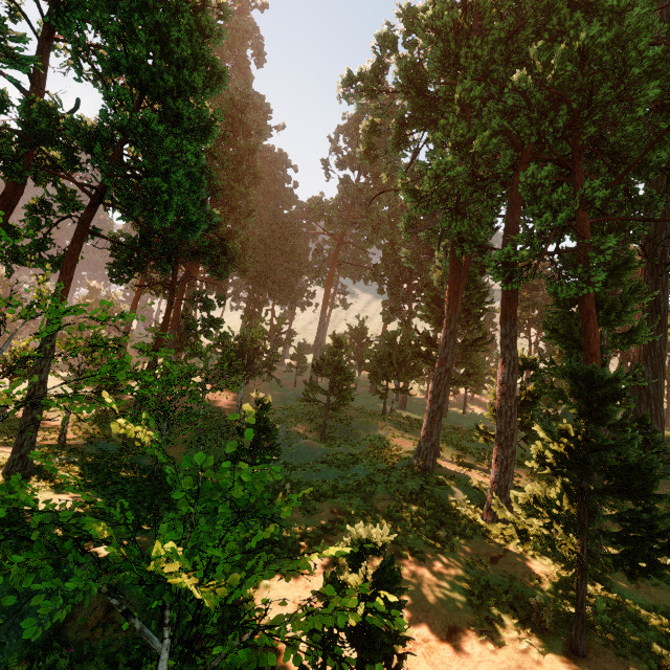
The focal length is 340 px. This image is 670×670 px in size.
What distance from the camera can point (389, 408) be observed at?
42375 mm

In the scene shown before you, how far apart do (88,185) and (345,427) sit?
24.0 meters

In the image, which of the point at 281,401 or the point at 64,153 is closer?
the point at 64,153

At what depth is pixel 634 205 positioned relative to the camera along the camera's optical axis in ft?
44.9

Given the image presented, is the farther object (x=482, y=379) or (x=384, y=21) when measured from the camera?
(x=482, y=379)

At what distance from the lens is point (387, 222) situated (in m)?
45.8

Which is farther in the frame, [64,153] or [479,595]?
[64,153]

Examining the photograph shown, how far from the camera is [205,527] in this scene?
530 centimetres

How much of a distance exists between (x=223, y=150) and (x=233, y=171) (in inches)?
148

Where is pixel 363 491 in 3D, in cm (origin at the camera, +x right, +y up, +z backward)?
(114, -621, -1329)

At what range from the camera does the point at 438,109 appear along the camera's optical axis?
16.5 meters

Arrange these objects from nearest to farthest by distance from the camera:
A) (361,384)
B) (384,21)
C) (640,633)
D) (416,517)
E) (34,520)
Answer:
1. (34,520)
2. (640,633)
3. (416,517)
4. (384,21)
5. (361,384)

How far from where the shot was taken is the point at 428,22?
1263 cm

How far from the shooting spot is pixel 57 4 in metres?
13.7

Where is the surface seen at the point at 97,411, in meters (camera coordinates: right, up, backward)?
(-19.44, -6.31, -27.47)

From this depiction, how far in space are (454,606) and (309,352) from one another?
195ft

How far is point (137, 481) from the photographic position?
15.9 metres

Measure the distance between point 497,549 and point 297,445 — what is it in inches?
610

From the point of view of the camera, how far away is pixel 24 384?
30844mm

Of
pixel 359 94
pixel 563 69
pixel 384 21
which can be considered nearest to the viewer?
pixel 563 69

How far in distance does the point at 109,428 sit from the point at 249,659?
27.1 meters

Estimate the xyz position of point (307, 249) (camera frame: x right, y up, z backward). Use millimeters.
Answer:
(-4940, 15194, -59656)

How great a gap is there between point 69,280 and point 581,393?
60.2 feet
